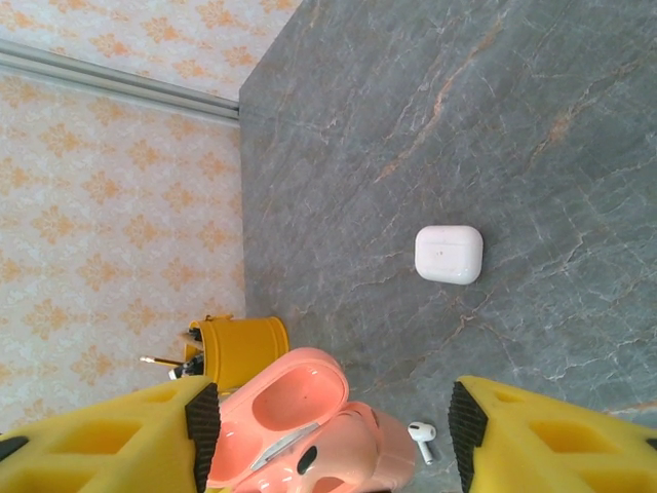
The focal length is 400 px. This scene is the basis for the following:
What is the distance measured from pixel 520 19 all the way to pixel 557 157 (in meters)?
0.110

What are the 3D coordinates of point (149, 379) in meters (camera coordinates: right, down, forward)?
(-0.295, 0.219, 0.641)

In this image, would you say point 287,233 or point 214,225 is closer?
point 287,233

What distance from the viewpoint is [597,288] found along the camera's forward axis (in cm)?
23.5

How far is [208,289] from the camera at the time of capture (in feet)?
2.387

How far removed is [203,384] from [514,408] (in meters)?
0.062

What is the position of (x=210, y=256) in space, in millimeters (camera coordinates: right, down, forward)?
(-226, 24, 744)

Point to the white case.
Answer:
[449, 254]

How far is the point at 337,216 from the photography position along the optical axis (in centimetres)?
46.7

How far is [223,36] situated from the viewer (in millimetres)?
632

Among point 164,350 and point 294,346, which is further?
point 164,350

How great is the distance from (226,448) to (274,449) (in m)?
0.016

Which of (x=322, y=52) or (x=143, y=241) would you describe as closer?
(x=322, y=52)

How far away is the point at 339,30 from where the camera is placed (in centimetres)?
48.5

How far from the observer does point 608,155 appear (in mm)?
235

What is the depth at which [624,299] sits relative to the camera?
224mm

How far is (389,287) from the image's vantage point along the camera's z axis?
38.6 cm

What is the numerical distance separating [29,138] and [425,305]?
657 mm
